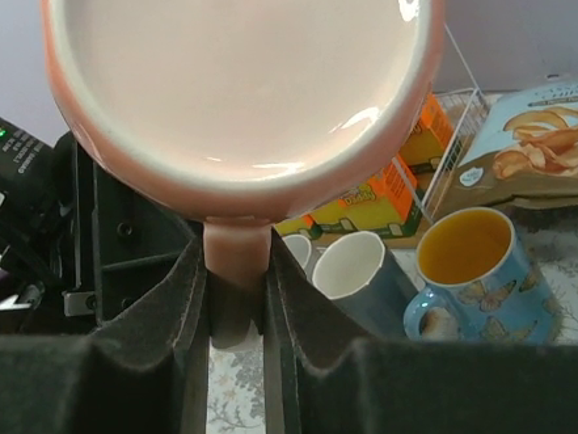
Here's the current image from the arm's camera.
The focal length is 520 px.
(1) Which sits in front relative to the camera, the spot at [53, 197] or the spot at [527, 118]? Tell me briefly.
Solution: I'd say the spot at [53, 197].
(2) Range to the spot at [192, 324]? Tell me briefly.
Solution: It's 3.4 inches away.
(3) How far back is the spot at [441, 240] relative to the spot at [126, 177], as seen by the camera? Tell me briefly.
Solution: It's 15.2 inches deeper.
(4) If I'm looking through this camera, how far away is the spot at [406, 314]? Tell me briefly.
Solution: Depth: 17.9 inches.
